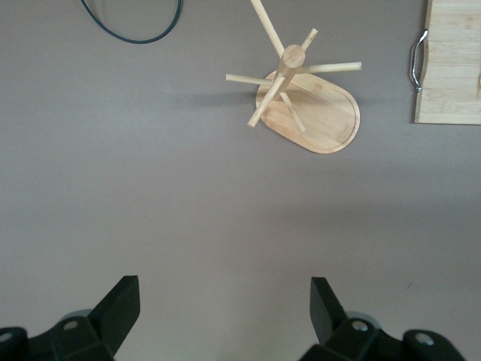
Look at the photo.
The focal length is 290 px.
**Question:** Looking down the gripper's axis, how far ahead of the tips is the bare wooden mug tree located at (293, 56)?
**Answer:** Still 16.4cm.

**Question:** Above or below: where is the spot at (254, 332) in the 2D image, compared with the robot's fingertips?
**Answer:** In the 2D image, the spot at (254, 332) is below the robot's fingertips.

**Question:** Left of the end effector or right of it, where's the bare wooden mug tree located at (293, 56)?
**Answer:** That's right.

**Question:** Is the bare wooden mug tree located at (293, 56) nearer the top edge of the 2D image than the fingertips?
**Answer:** Yes.

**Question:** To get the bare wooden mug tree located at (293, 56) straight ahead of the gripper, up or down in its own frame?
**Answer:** You'd move up.

